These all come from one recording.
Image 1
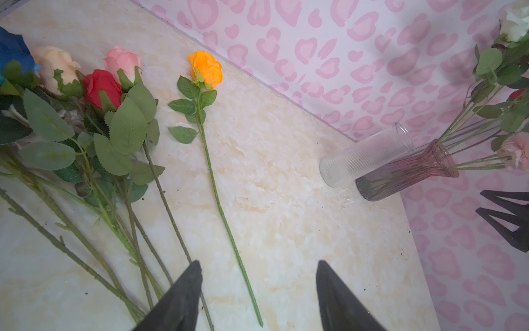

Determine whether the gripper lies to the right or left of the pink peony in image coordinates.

Right.

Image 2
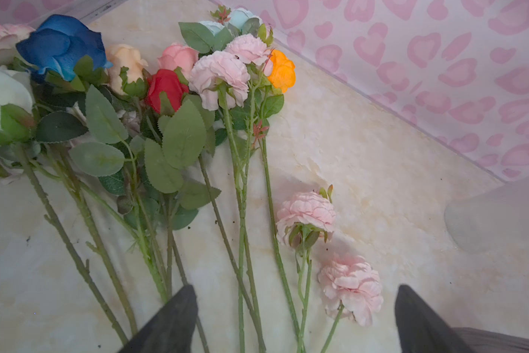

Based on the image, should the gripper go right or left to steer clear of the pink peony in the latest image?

Left.

